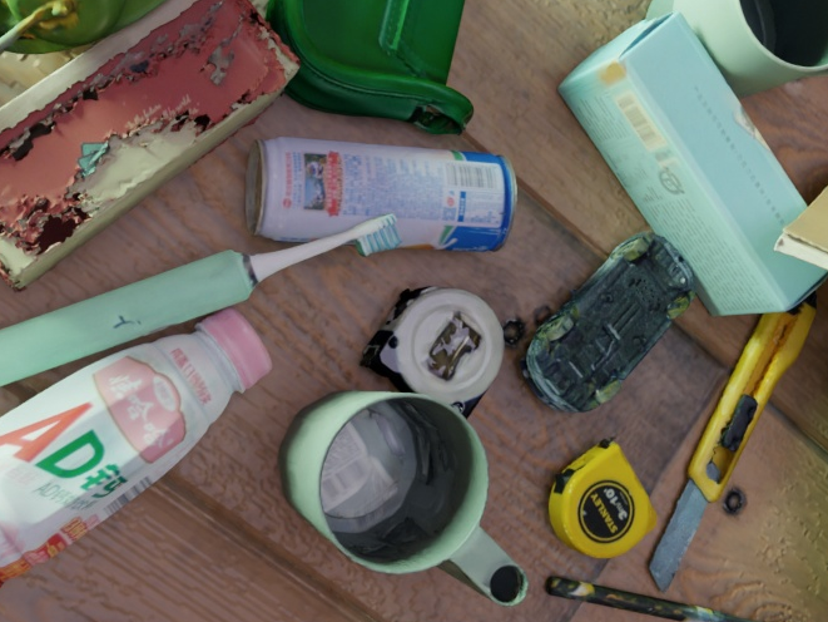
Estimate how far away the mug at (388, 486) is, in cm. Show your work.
Edge pixels: (287, 499), (514, 561)
Physical size ≈ 11.8 cm
Apparent size = √((514 - 287)² + (561 - 499)²) = 235 px
Focal length ≈ 1150 px
Depth = focal length × physical size / apparent size = 1150 × 11.8 / 235 = 57.7 cm
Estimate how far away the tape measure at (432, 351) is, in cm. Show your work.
Edge pixels: (390, 310), (496, 377)
Physical size ≈ 6.7 cm
Apparent size = √((496 - 390)² + (377 - 310)²) = 125 px
Depth = focal length × physical size / apparent size = 1150 × 6.7 / 125 = 61.6 cm
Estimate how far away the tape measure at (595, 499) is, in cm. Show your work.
Edge pixels: (570, 461), (624, 554)
Physical size ≈ 6.1 cm
Apparent size = √((624 - 570)² + (554 - 461)²) = 108 px
Depth = focal length × physical size / apparent size = 1150 × 6.1 / 108 = 65.0 cm
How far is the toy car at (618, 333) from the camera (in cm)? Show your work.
Edge pixels: (539, 398), (681, 255)
Physical size ≈ 11.5 cm
Apparent size = √((681 - 539)² + (398 - 255)²) = 202 px
Depth = focal length × physical size / apparent size = 1150 × 11.5 / 202 = 65.5 cm
